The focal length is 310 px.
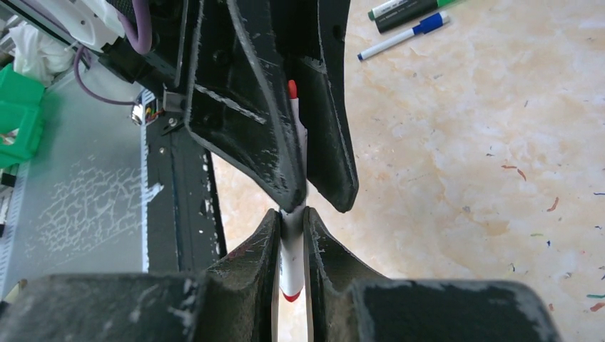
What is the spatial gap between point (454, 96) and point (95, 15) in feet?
1.443

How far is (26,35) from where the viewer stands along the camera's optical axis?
73.4 cm

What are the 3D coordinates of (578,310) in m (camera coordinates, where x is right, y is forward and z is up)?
(0.205, 0.227, -0.102)

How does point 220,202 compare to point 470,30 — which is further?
point 220,202

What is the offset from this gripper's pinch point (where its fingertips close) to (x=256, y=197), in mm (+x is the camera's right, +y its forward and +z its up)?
(-55, 244, -10)

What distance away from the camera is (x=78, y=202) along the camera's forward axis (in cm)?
54.8

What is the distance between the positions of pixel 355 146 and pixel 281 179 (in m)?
0.261

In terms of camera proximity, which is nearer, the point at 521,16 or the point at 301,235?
the point at 301,235

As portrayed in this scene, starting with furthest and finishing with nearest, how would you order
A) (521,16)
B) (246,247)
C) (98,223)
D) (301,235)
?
(98,223) > (521,16) > (301,235) > (246,247)

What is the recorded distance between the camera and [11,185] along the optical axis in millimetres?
678

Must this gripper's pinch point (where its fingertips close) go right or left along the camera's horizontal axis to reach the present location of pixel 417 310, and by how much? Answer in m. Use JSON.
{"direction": "right", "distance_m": 0.016}

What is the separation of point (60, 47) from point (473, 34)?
908 mm

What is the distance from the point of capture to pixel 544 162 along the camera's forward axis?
0.270m

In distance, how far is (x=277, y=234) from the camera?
0.114 m

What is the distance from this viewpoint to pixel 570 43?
29.6 centimetres

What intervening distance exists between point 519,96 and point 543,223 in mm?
126

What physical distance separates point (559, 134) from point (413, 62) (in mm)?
166

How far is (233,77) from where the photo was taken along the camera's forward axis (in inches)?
5.37

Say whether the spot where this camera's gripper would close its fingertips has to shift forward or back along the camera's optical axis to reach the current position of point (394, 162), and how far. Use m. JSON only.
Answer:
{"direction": "forward", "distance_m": 0.181}

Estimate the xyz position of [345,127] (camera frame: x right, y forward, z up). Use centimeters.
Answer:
(1.8, 12.7, 1.9)

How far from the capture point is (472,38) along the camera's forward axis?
342 mm

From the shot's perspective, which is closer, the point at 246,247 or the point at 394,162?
the point at 246,247

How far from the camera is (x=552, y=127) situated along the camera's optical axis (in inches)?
10.90

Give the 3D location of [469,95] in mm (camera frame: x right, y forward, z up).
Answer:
(175, 321, 82)

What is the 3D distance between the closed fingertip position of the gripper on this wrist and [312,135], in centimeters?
4.0

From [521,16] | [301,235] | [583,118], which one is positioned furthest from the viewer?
[521,16]

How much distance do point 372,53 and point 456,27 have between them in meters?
0.099
